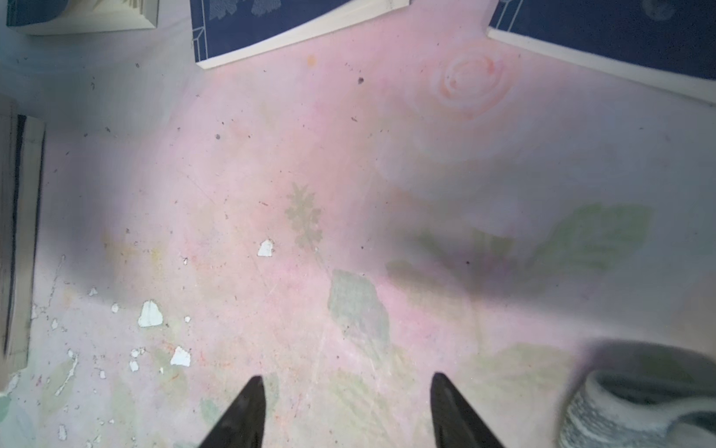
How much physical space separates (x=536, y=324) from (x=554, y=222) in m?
0.046

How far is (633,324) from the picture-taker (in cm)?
14.4

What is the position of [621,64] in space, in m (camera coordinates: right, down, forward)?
(0.115, -0.066, 0.136)

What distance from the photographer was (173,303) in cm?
19.1

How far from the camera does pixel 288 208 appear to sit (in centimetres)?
17.3

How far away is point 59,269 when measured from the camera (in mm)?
211

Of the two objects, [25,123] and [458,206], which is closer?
[458,206]

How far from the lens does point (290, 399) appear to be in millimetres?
176

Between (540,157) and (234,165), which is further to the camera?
(234,165)

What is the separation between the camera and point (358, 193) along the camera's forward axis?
165 mm

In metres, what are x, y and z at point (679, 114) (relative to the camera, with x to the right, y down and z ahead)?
(0.141, -0.045, 0.139)

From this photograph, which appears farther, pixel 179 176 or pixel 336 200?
pixel 179 176

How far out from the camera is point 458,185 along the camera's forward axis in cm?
15.6

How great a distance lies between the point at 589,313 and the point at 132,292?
0.895 ft

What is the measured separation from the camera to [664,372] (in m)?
0.143

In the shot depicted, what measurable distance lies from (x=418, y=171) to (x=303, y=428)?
0.505 ft

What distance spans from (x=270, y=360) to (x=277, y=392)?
0.018 m

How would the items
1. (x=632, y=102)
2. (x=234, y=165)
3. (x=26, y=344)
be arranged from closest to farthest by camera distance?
(x=632, y=102), (x=234, y=165), (x=26, y=344)

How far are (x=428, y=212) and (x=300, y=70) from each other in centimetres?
10.7

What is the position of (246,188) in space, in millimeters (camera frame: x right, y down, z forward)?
(-71, -21, 179)

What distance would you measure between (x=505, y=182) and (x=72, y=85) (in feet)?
1.014

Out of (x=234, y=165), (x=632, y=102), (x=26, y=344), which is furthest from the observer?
(x=26, y=344)

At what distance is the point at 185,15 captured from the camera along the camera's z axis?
0.186m
